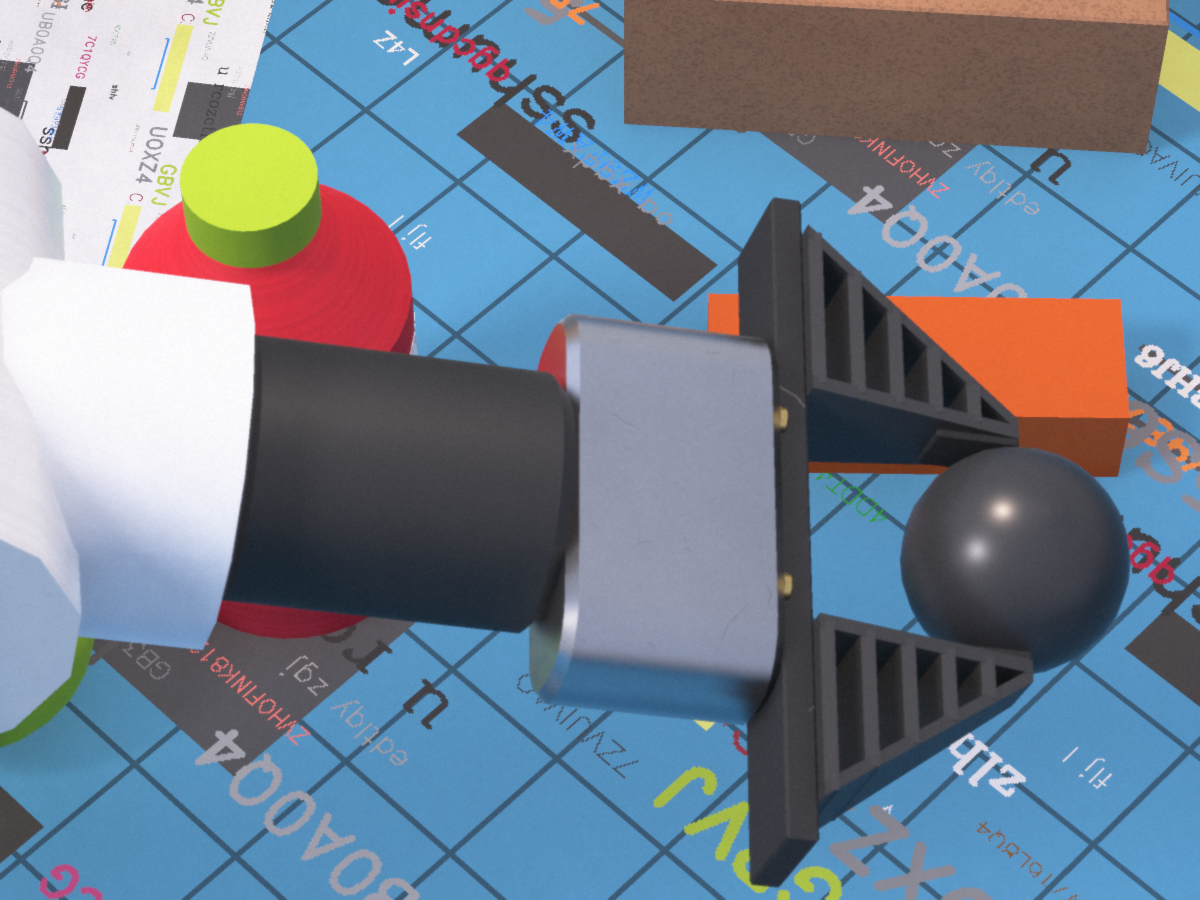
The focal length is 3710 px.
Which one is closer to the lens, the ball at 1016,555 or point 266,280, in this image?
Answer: The closer one is the ball at 1016,555.
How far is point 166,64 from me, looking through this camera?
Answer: That's 100.2 cm.
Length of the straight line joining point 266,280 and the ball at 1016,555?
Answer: About 21.0 cm.
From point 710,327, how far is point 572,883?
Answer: It's about 14.8 cm.
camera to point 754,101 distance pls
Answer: Around 97.6 cm.
